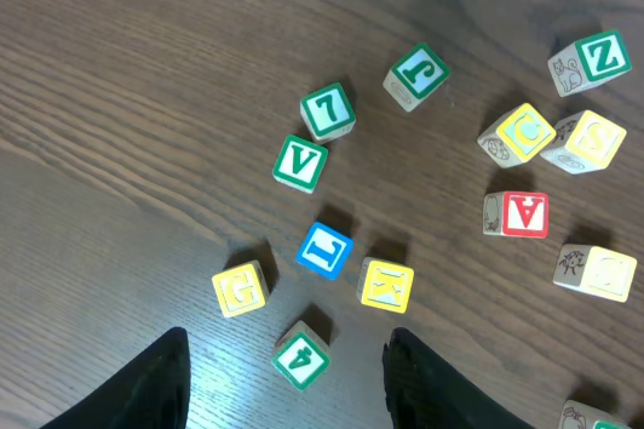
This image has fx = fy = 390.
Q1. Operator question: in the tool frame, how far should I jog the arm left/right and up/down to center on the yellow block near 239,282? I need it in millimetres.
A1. left by 30 millimetres, down by 88 millimetres

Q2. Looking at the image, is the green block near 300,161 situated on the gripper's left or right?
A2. right

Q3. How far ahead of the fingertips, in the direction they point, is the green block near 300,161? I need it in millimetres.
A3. around 183 millimetres

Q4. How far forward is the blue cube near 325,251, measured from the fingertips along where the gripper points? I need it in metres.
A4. around 0.153 metres

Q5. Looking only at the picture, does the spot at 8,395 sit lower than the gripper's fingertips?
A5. yes

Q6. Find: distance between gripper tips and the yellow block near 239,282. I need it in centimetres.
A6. around 17.3 centimetres

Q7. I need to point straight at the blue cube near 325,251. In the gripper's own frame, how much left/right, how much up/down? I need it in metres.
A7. right by 0.028 metres, down by 0.067 metres

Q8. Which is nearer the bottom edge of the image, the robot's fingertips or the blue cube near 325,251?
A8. the robot's fingertips

